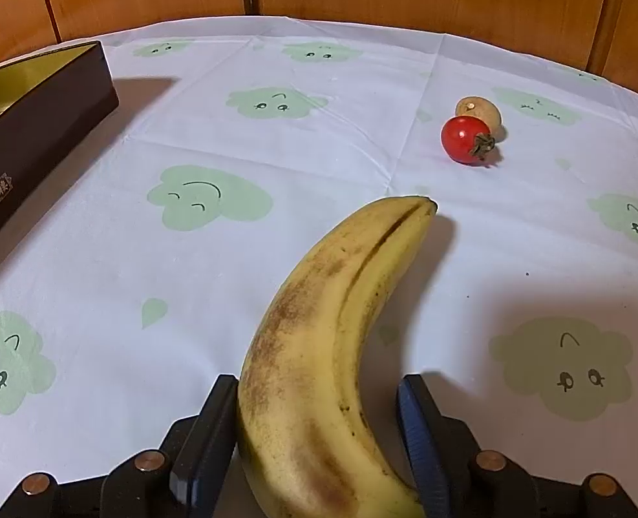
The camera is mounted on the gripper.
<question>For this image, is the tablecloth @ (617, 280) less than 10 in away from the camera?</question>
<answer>Yes.</answer>
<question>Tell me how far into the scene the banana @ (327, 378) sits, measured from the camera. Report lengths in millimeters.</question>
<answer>Roughly 98 mm from the viewpoint.</answer>
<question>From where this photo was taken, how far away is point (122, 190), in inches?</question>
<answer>7.7 in from the camera.</answer>
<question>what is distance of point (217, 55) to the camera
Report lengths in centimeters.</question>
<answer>That's 31.3 cm.</answer>
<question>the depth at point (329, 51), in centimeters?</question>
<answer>Maybe 30.7 cm.</answer>
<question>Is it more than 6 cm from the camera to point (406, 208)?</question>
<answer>Yes.</answer>
